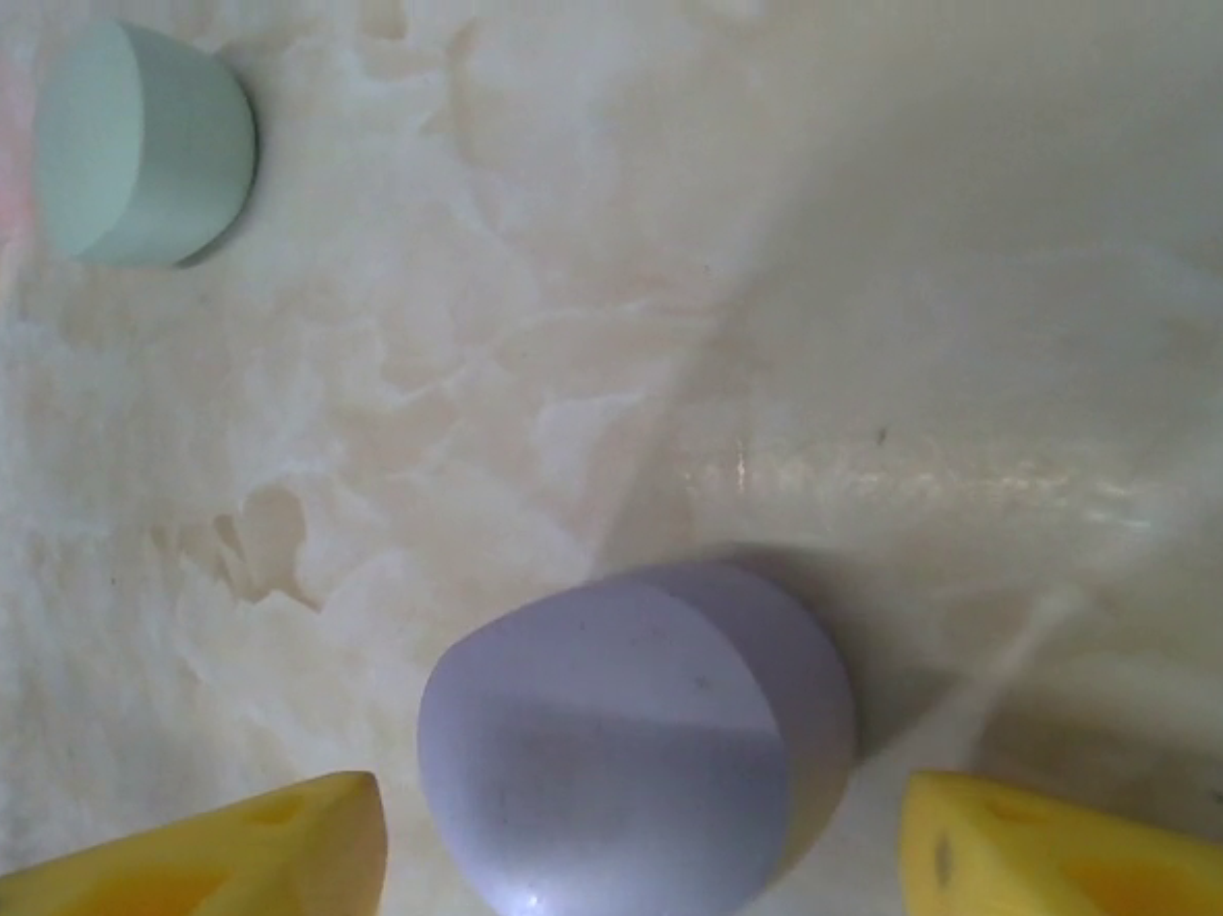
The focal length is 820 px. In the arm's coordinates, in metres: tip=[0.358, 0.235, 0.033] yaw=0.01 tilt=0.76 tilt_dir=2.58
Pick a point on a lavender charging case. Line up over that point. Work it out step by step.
Lavender charging case: pixel (618, 726)
Where the gripper would land: (642, 814)
Offset right in the image ≈ 0.004 m
Offset up in the image ≈ 0.014 m
Image right, in the arm's axes = (cos(yaw), sin(yaw)) = (cos(0.01), sin(0.01)) = (1.000, 0.010)
Image up, in the arm's axes = (-sin(yaw), cos(yaw)) = (-0.010, 1.000)
Move = offset right * image right + offset up * image up = 0.004 * (1.000, 0.010) + 0.014 * (-0.010, 1.000) = (0.004, 0.014) m
Goal = tip + move = (0.358, 0.235) + (0.004, 0.014) = (0.362, 0.249) m
Length of the move = sqrt(0.004^2 + 0.014^2) = 0.015 m
Lined up to begin with (within 0.02 m)? 0.015 < 0.02, so yes
